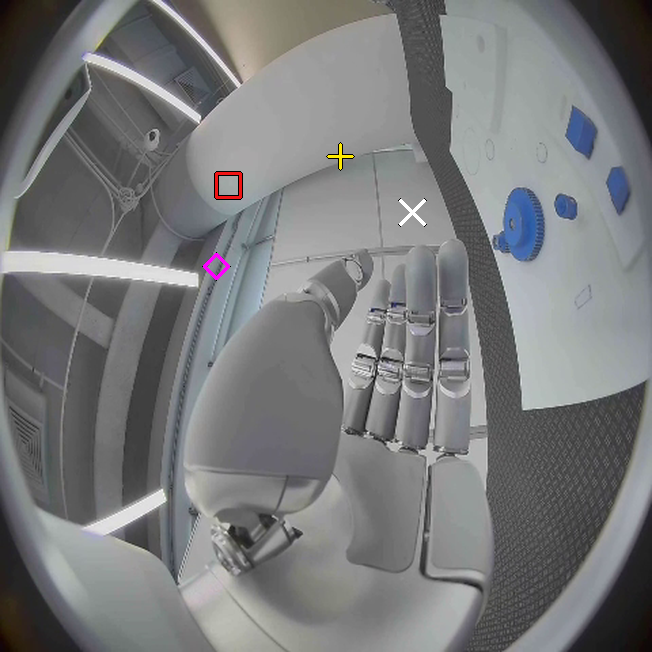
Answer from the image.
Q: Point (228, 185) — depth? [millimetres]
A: 1221 mm
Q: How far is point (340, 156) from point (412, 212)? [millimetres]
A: 617 mm
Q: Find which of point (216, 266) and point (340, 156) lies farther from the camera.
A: point (216, 266)
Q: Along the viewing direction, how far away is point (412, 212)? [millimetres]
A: 1109 mm
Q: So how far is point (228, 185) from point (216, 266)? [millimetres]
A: 702 mm
